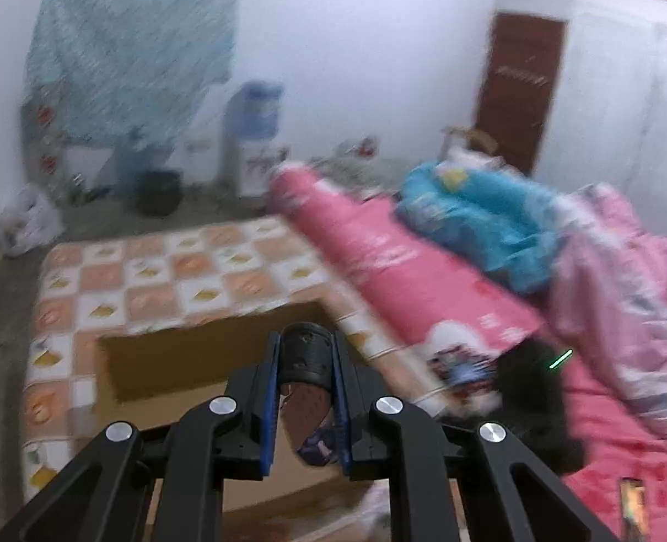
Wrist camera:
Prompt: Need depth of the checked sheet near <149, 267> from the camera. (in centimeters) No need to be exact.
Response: 62 cm

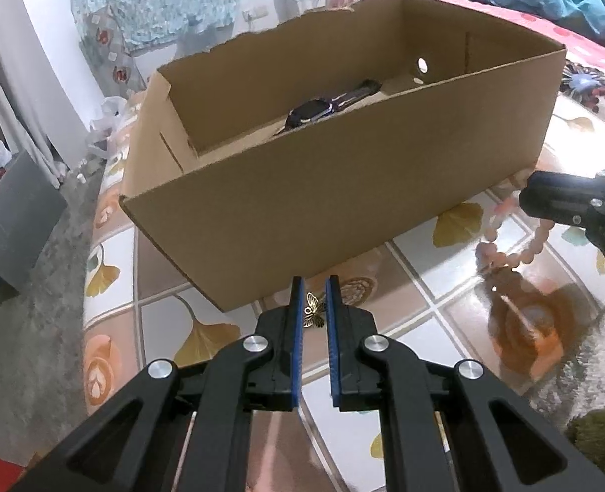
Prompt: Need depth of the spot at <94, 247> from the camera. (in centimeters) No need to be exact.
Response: 28 cm

